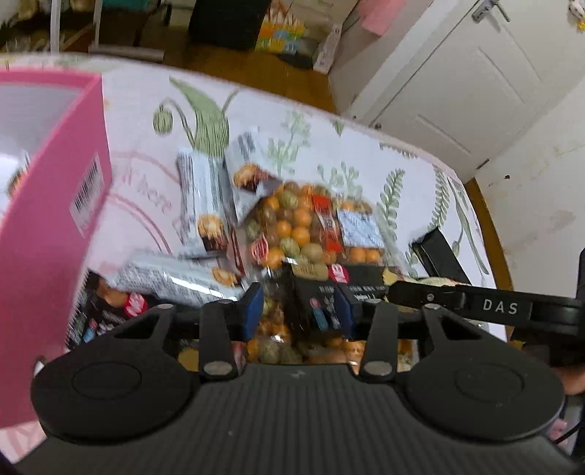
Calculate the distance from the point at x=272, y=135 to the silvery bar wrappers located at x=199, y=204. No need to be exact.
15 cm
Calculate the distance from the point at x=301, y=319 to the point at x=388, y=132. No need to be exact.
131 cm
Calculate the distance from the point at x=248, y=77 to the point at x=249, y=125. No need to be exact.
102 cm
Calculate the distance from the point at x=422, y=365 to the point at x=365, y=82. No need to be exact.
127 cm
